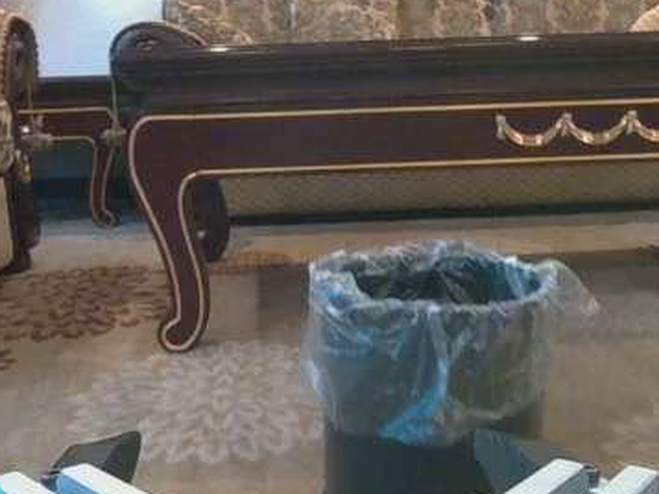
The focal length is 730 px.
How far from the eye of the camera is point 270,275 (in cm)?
178.9

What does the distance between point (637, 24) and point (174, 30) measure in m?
1.75

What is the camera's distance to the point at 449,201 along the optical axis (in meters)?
2.47

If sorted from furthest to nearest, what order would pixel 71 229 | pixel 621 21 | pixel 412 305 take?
pixel 621 21 > pixel 71 229 > pixel 412 305

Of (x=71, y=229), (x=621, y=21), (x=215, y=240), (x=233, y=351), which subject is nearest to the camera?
(x=233, y=351)

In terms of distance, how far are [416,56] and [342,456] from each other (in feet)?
2.33

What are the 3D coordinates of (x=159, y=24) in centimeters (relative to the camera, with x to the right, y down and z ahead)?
(-54.1, -70.5, 230.5)

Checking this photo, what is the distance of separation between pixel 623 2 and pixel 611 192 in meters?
0.92

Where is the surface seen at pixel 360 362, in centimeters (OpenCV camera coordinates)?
(2.7, 10.2, 64.5)

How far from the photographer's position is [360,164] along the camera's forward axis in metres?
1.23

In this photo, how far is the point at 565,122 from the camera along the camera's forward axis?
4.124ft

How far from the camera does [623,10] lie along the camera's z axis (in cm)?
297.8

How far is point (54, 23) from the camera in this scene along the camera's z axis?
3.09 meters

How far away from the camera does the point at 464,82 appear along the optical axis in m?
1.22

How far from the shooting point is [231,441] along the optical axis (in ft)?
3.09

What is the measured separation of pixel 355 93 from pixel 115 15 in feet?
7.41

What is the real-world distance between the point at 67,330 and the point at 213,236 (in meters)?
0.62

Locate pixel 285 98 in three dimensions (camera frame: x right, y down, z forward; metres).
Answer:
(-0.074, -0.242, 1.198)

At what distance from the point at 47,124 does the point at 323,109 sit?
5.008 ft

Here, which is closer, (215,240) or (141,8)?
(215,240)

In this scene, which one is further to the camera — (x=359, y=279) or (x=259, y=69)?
(x=259, y=69)

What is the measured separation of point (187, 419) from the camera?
100.5cm
